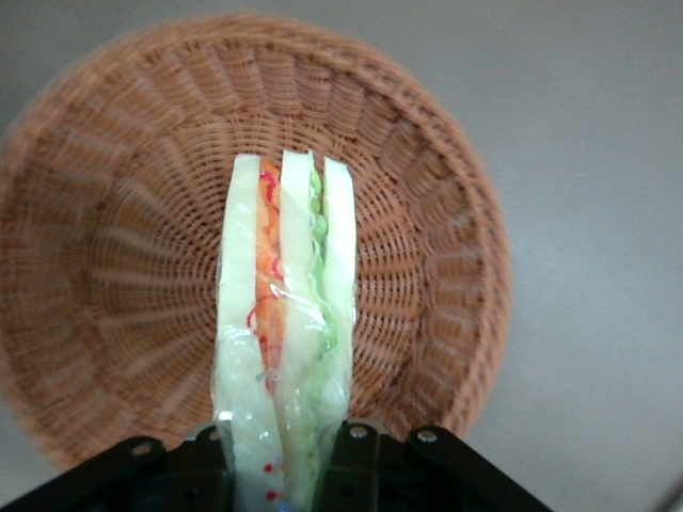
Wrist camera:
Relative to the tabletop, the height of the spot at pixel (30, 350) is 3.9 centimeters.
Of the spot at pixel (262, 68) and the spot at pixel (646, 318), the spot at pixel (646, 318) is lower.
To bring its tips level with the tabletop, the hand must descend 11.9 centimeters.
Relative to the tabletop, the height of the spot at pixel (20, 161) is 5.2 centimeters.
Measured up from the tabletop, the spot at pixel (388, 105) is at 4.7 centimeters.
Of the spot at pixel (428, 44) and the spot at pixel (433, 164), the spot at pixel (433, 164) is higher.
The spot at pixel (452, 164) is 5.4 centimeters above the tabletop.
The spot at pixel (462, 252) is 4.2 centimeters above the tabletop.
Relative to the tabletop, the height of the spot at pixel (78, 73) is 5.2 centimeters.
